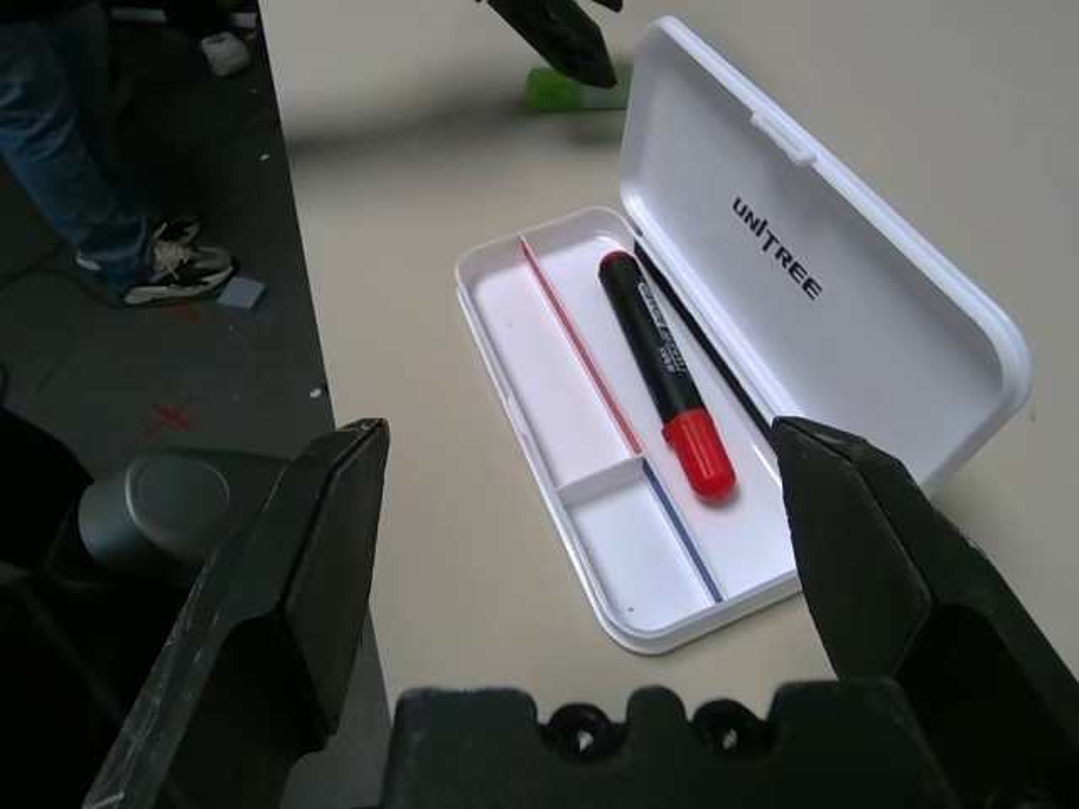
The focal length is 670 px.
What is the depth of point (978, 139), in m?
0.332
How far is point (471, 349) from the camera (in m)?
0.297
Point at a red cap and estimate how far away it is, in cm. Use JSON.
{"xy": [692, 433], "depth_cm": 24.2}
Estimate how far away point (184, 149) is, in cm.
181.4
